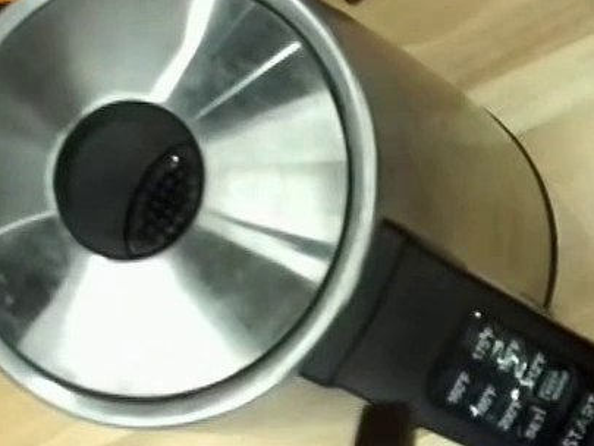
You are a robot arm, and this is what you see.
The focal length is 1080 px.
Input: how far away is the lidded steel kettle at 253,219 from the camera in this shot
A: 26 cm B: 44 cm
Output: A
Input: How far is the lidded steel kettle at 253,219 located from the spot at 370,225? A rough figure will do.
Output: 3 cm
Input: At what distance from the camera does the spot at 505,327 appear?
A: 25 cm B: 40 cm
Output: A
Input: Tell me how far into the scene the spot at 370,225 sits, measured from the camera.
A: 25 cm B: 17 cm
Output: A
Input: Guess how far the spot at 299,123 is from the lens.
A: 40 cm B: 26 cm
Output: B
